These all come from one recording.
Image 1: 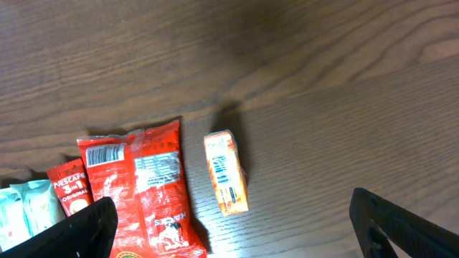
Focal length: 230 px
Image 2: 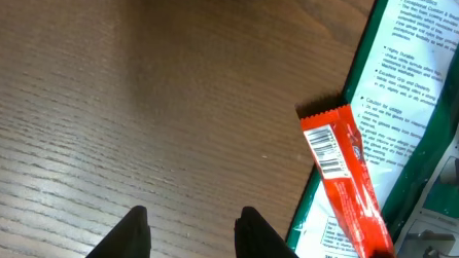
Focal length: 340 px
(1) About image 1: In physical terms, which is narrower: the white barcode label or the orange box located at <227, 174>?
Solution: the white barcode label
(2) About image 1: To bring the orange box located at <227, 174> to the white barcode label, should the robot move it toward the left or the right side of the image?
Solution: left
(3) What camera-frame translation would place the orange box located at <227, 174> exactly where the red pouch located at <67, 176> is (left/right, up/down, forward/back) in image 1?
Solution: left 16.6 cm / down 0.9 cm / forward 3.3 cm
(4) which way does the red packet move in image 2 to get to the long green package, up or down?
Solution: up
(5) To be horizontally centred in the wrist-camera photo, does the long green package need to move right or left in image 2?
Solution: left
